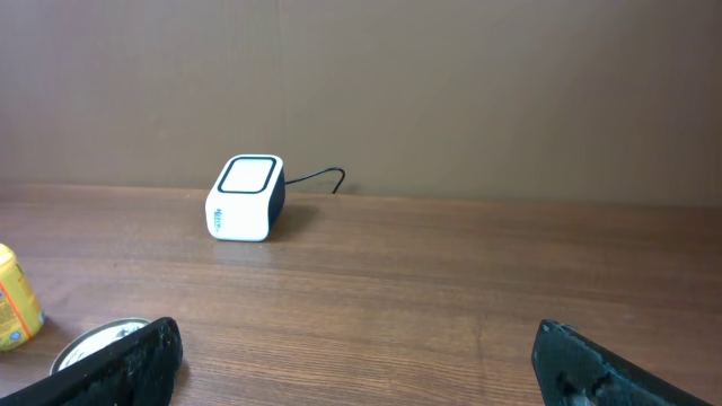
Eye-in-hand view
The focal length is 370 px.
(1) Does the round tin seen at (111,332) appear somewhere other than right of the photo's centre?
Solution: yes
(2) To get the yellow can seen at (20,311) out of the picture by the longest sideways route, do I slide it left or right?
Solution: right
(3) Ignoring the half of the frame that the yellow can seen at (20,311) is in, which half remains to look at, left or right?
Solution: right
